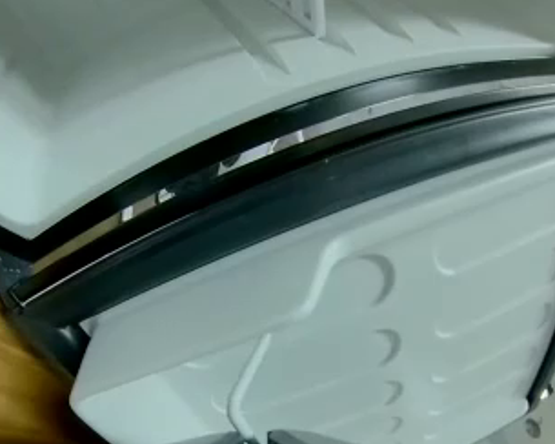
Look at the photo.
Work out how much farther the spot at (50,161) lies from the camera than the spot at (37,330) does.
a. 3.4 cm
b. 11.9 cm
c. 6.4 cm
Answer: a.
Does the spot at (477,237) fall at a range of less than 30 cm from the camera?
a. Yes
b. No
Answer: a.
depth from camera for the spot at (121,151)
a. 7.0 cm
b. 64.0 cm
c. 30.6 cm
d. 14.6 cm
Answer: d.
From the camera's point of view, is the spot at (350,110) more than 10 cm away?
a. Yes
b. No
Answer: a.
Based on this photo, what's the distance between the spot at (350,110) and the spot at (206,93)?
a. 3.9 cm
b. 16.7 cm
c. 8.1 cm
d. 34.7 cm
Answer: c.
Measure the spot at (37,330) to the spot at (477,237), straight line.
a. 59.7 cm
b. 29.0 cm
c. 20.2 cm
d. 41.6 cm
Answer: b.
